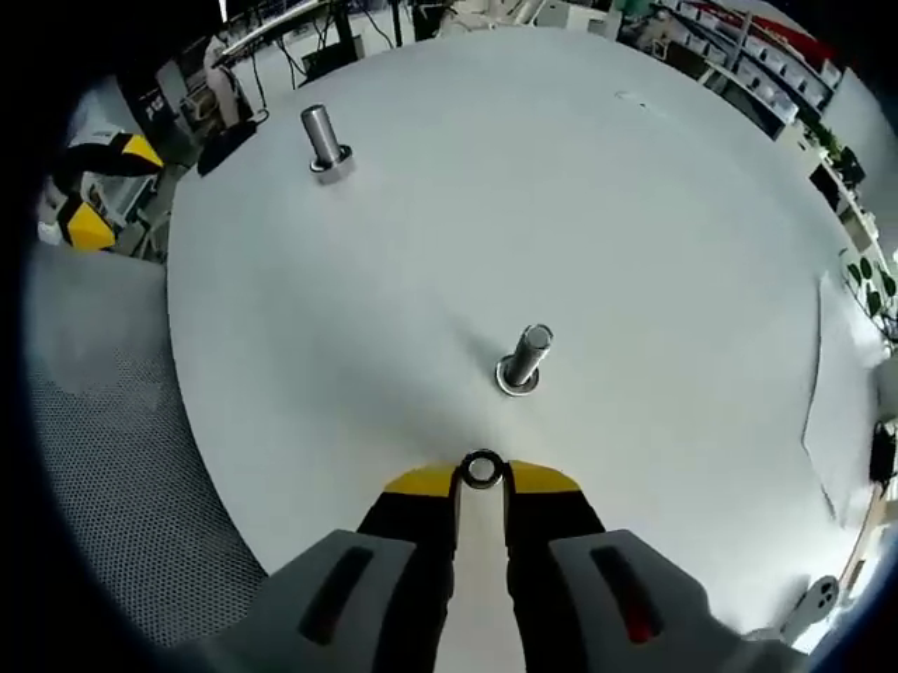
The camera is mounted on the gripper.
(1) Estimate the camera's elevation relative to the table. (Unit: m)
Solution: 0.140 m
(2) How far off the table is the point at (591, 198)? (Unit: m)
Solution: 0.000 m
